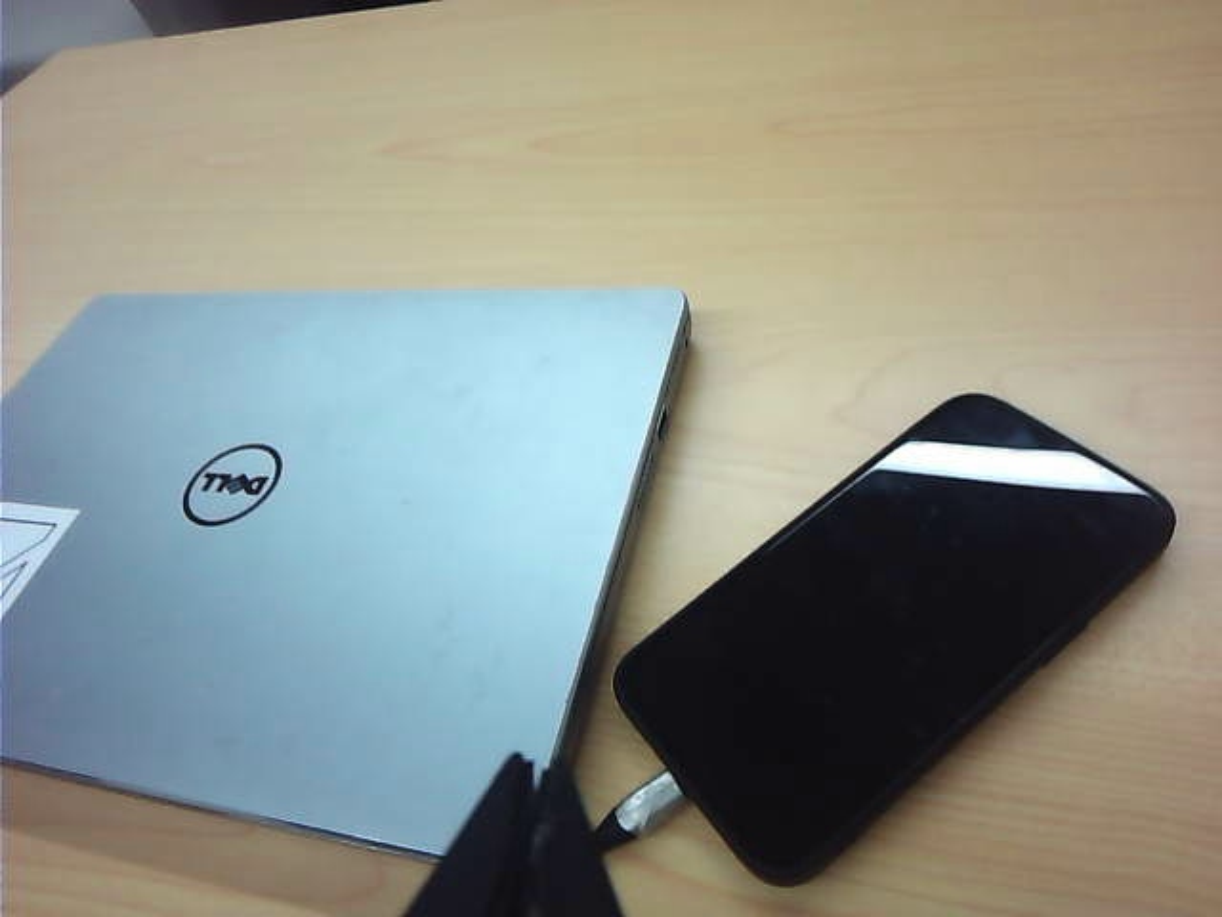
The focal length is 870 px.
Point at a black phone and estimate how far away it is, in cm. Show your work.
Pixel: (900, 631)
Edge pixels: (685, 797), (1078, 443)
Apparent size = sqrt((1078 - 685)^2 + (797 - 443)^2) = 529 px
True size ≈ 16.4 cm
Depth = focal length * true size / apparent size = 870 * 16.4 / 529 = 27.0 cm
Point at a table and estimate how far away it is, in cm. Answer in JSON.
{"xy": [917, 213], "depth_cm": 38.8}
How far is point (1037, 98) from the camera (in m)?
0.424
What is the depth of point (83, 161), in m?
0.633
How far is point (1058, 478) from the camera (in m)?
0.269
